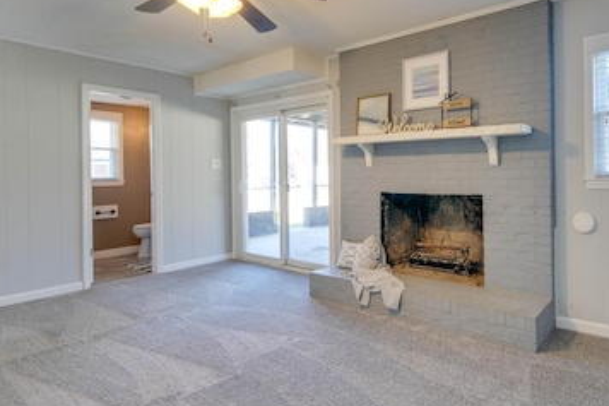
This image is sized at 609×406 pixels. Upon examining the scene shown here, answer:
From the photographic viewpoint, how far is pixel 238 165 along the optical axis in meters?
5.88

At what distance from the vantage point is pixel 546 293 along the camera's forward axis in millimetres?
2734

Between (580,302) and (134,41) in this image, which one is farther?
(134,41)

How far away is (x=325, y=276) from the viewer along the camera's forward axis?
151 inches

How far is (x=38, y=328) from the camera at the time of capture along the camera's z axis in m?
3.79

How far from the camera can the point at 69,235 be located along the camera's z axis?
487cm

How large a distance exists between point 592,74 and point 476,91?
0.87 metres

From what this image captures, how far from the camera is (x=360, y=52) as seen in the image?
3.95 m

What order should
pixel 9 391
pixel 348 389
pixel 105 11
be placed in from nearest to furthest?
pixel 348 389
pixel 9 391
pixel 105 11

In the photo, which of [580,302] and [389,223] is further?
[389,223]

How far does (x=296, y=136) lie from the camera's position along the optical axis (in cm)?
506

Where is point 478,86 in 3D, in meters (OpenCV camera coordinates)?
(1.44, -0.96, 3.03)

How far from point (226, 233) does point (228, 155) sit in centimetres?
109

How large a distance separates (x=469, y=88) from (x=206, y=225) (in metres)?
3.92

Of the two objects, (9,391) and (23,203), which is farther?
(23,203)

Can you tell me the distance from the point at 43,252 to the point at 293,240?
2.43 meters

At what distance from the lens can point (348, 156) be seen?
421cm

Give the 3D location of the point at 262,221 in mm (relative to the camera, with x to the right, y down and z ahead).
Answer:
(-458, 224, 5708)

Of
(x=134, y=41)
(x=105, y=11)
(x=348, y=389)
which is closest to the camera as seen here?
(x=348, y=389)

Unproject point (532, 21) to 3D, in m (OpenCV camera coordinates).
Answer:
(1.72, -1.37, 2.64)

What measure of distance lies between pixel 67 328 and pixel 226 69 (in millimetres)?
2969

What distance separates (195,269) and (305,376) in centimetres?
321

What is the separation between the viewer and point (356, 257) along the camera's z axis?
12.6ft
